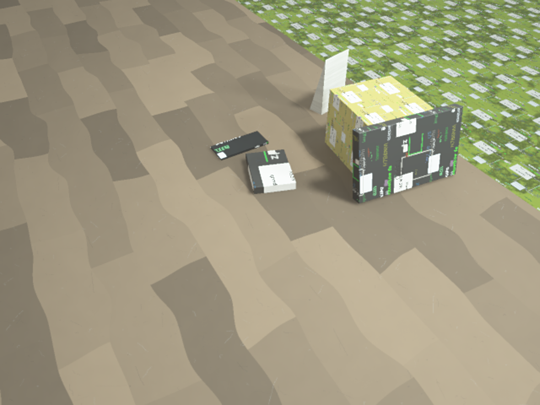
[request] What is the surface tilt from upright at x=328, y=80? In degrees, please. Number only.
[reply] 0
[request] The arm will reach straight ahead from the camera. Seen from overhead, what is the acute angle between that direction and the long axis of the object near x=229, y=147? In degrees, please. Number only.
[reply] 59
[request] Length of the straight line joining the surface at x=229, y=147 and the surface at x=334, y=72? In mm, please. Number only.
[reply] 181
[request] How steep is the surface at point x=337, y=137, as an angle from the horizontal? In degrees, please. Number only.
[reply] 90
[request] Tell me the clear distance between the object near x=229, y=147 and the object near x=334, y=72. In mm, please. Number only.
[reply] 98
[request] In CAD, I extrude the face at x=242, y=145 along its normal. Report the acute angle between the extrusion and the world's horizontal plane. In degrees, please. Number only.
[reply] 89
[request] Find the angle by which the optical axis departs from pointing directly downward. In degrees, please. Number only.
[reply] 48
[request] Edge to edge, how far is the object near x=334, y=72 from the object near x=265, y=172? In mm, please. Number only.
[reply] 114
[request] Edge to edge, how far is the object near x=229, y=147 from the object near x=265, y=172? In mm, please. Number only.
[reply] 16
